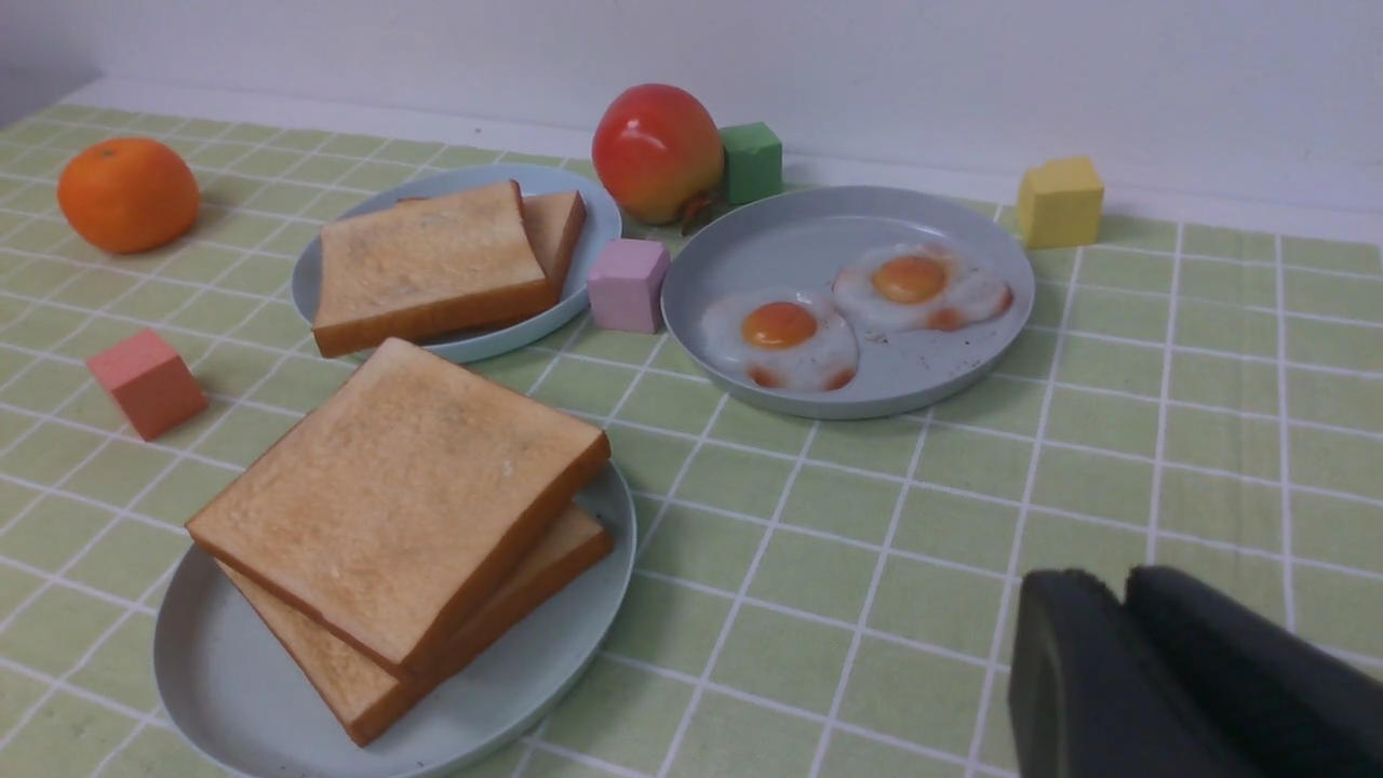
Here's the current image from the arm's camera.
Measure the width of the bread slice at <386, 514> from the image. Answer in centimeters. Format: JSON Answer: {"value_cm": 11.6}
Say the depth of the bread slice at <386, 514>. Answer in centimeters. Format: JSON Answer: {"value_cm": 37.2}
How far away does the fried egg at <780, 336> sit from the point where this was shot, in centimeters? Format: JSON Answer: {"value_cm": 48.5}
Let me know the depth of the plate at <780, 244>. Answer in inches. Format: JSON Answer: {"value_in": 21.9}
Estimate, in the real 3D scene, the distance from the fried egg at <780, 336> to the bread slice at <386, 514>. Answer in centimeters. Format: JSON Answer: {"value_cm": 20.8}
